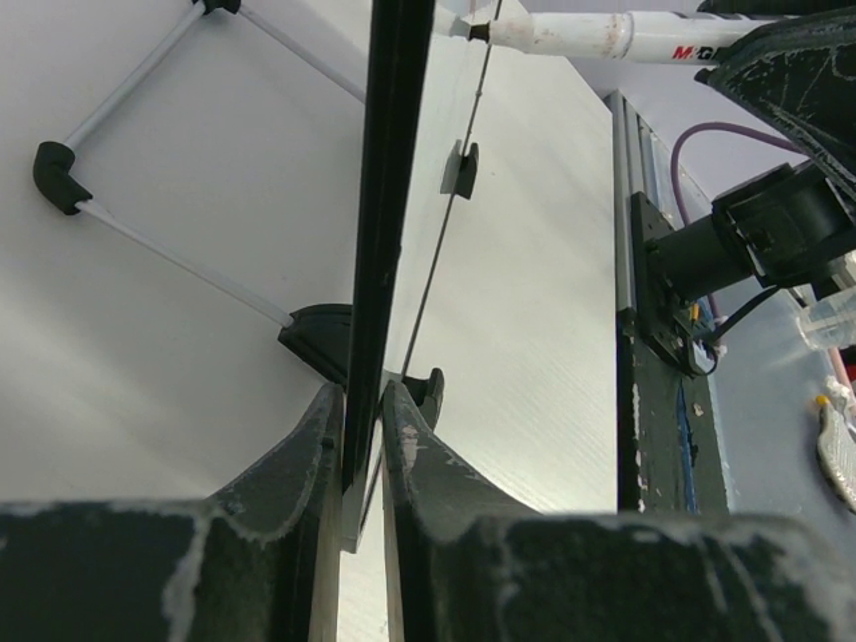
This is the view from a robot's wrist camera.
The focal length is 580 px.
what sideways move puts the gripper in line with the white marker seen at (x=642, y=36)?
Right by 5.8 centimetres
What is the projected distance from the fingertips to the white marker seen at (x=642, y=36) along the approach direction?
3.8 centimetres
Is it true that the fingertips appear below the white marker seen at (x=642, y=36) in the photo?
Yes
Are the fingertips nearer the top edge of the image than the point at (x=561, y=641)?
Yes
